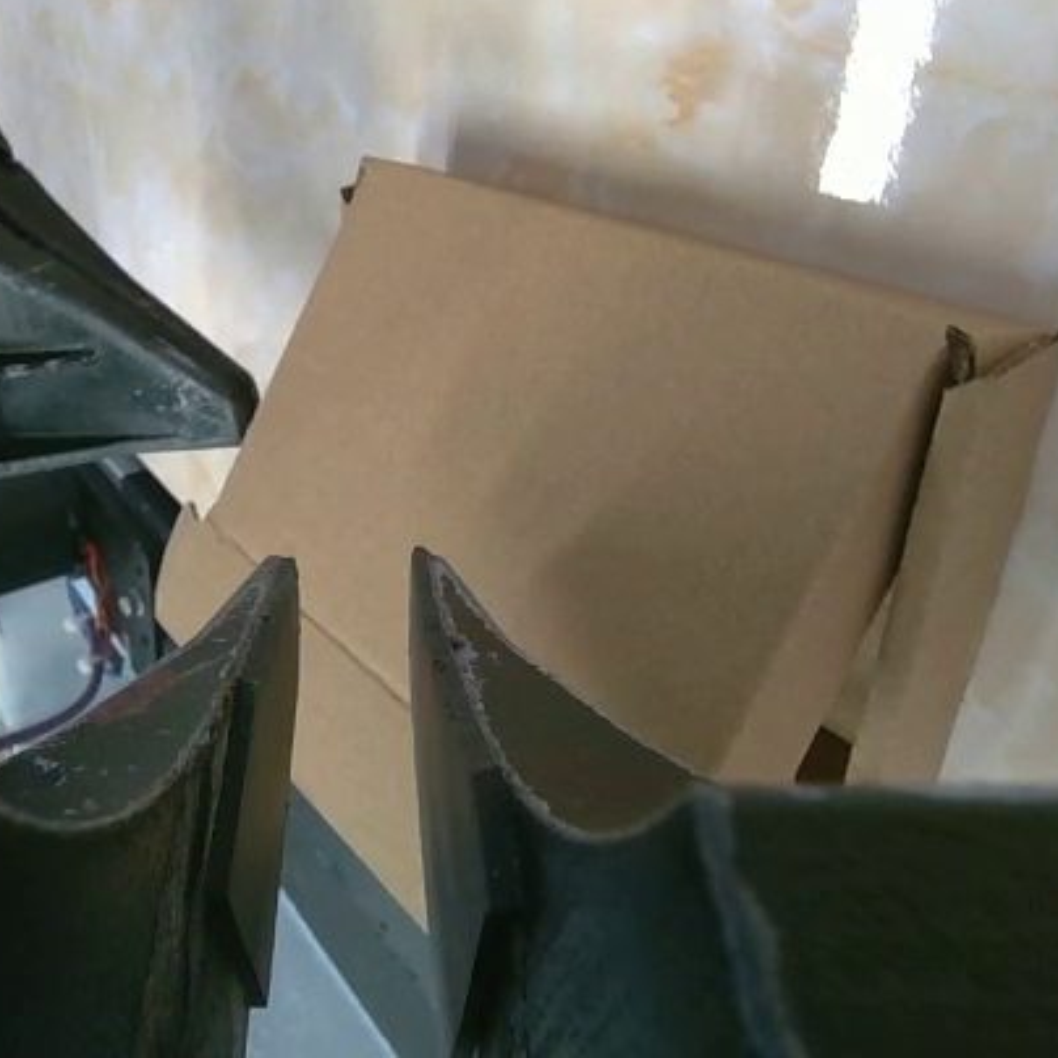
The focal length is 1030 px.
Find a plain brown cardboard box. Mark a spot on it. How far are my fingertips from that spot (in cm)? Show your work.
Where the fingertips would meet: pixel (353, 577), depth ≈ 14.9 cm
Plain brown cardboard box: pixel (679, 449), depth ≈ 14.0 cm
Forward = object depth - fingertip depth = 14.0 - 14.9 = -0.9 cm
Right of the fingertips ≈ 4.5 cm
Down from the fingertips ≈ -1.9 cm
Straight-line distance = sqrt(forward^2 + right^2 + down^2) = sqrt((-0.9)^2 + 4.5^2 + (-1.9)^2) = 5.0 cm
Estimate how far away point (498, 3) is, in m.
0.201
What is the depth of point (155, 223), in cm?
37.0
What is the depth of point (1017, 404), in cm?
12.7
